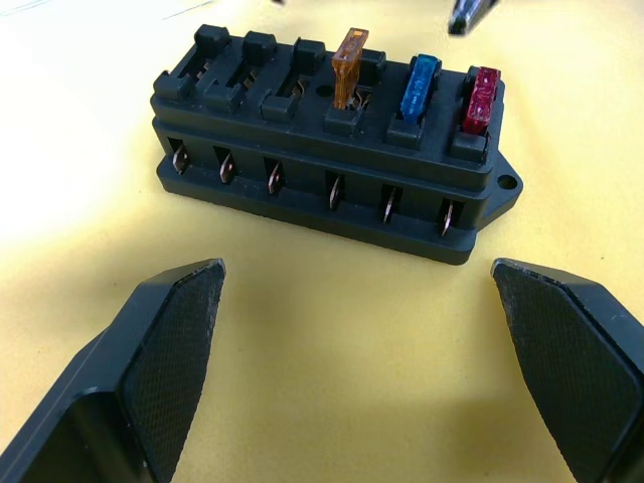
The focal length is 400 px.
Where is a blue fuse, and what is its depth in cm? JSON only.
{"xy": [415, 100], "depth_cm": 9.8}
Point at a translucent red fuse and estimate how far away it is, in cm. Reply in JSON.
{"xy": [479, 110], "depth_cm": 9.4}
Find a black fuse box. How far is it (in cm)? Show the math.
Pixel: (256, 140)
Endpoints: (154, 87), (521, 180)
Apparent size = √((521 - 154)² + (180 - 87)²) = 379 px
Physical size ≈ 10.7 cm
Distance = focal length · physical size / apparent size = 400 · 10.7 / 379 = 11.3 cm
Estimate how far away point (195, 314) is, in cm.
8.1
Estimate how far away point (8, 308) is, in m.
0.109
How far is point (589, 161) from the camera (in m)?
0.131
